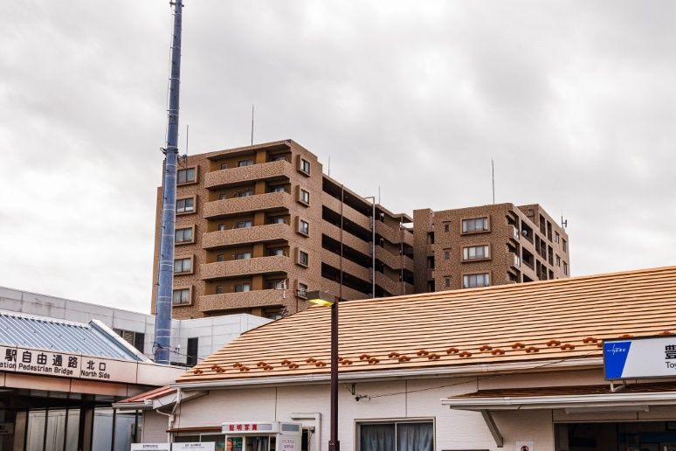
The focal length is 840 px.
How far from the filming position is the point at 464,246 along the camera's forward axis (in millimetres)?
72499

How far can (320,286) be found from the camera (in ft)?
215

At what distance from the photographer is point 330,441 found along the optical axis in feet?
50.2

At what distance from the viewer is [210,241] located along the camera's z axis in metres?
65.0

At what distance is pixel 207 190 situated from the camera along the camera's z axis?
66901mm

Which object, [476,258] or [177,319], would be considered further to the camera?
[476,258]

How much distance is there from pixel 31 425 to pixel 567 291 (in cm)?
1876

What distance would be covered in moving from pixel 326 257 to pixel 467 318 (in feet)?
162

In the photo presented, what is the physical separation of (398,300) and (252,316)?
31.5 meters

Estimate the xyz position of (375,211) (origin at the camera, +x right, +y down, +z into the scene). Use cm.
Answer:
(342, -114, 7505)

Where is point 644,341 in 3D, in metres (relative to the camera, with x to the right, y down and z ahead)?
(4.89, 1.84, 13.09)

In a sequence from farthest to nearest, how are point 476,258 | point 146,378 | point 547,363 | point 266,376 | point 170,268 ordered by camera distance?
point 476,258
point 170,268
point 146,378
point 266,376
point 547,363

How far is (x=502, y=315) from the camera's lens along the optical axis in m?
17.3

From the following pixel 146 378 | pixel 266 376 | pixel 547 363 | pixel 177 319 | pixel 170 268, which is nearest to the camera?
pixel 547 363

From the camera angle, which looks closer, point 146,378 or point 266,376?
point 266,376

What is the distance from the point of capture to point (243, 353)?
62.9 ft

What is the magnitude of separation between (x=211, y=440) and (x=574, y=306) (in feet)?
27.5

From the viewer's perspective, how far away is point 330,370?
16.3 m

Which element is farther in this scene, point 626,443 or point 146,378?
point 146,378

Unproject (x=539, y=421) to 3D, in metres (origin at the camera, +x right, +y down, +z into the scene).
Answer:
(3.52, 3.43, 14.37)

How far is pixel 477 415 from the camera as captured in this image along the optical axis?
15.0 m

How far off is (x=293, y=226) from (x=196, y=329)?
1372 cm

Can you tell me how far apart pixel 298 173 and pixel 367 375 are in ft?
161
